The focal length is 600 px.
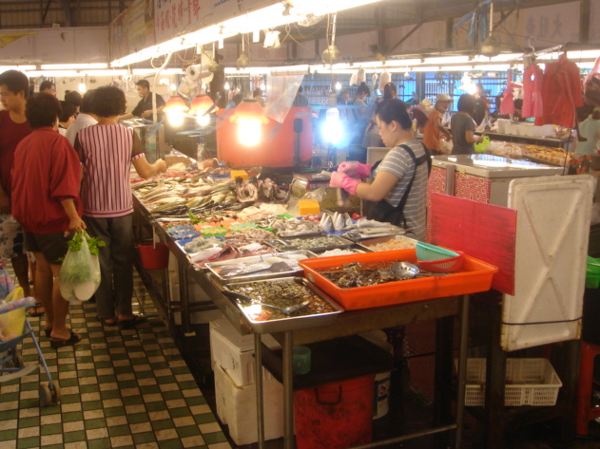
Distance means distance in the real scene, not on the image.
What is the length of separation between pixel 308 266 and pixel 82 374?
2.28 metres

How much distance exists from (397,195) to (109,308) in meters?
2.88

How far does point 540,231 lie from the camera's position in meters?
3.27

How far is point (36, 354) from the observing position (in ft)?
16.0

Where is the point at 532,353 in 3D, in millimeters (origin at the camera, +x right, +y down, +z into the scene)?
(1617, 901, 4148)

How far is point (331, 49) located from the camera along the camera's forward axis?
4753 millimetres

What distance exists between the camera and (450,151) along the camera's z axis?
10934 millimetres

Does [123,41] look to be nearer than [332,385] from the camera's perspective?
No

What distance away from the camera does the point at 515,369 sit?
12.6ft

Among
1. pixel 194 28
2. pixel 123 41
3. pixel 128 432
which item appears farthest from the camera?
pixel 123 41

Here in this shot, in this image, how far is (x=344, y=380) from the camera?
323 cm

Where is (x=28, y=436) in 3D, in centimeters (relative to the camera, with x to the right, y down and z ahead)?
(-171, 133, 373)

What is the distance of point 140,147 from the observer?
536cm

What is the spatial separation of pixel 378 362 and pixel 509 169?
118 inches

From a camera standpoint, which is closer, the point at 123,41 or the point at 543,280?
the point at 543,280

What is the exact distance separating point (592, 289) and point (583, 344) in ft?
1.18

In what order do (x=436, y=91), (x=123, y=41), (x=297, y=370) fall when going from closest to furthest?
(x=297, y=370) < (x=123, y=41) < (x=436, y=91)

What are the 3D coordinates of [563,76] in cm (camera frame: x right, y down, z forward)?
(235, -132, 530)

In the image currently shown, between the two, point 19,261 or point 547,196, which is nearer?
point 547,196

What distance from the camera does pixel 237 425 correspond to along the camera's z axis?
3605mm

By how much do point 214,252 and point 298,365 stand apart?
108cm

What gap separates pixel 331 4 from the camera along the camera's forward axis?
3.55 meters

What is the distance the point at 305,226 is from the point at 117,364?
1871 mm
